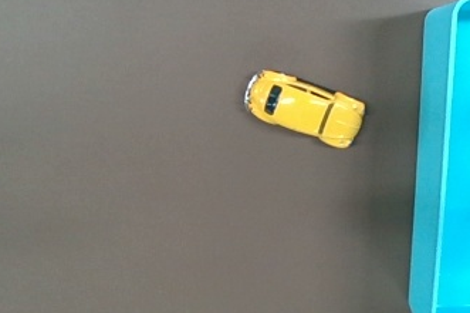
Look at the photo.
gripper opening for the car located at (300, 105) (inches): 1.7
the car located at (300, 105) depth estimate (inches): 19.0
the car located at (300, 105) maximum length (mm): 108
